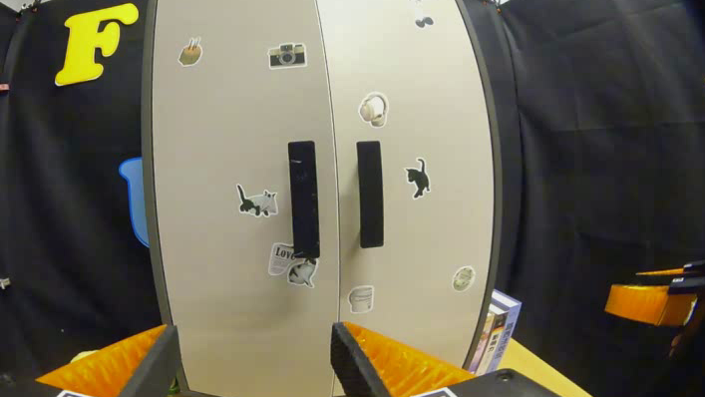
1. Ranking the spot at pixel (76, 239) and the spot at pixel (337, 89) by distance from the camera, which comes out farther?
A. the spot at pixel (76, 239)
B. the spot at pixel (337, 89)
A
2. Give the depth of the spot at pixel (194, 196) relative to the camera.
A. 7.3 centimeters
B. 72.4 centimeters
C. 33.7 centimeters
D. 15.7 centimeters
C
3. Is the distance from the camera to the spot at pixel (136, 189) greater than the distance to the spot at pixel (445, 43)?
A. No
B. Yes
B
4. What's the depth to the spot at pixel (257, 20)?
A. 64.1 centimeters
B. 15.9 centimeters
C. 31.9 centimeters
C
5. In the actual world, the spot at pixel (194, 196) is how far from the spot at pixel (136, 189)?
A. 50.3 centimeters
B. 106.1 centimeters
A
